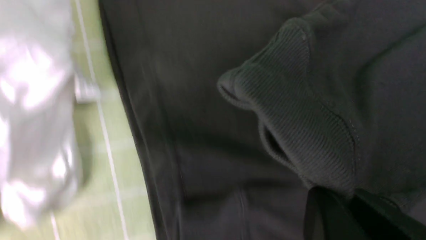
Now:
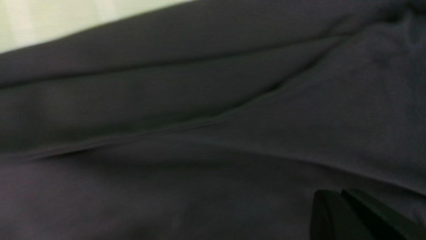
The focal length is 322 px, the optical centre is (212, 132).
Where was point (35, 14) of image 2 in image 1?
out of view
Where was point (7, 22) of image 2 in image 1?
out of view
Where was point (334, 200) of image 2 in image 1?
on the gripper
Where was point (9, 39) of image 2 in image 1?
out of view
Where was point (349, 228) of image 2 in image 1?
on the gripper
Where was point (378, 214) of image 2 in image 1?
on the gripper
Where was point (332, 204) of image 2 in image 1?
on the gripper
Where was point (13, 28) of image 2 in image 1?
out of view
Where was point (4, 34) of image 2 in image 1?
out of view
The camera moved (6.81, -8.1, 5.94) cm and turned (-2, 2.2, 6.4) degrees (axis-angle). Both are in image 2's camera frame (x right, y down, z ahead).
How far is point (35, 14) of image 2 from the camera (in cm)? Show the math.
Match in image 1: out of view, so can't triangulate
Depth: about 25.5 cm
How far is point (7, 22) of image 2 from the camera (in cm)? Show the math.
Match in image 1: out of view, so can't triangulate
Depth: about 25.1 cm
